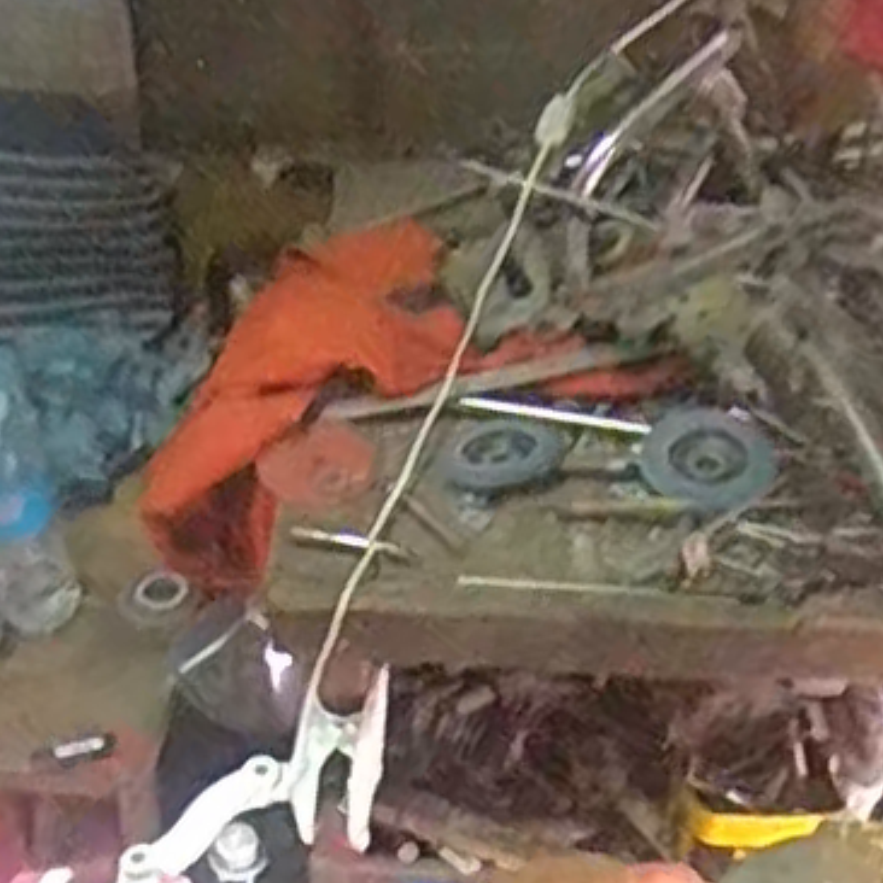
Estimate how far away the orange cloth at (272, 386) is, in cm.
116.4
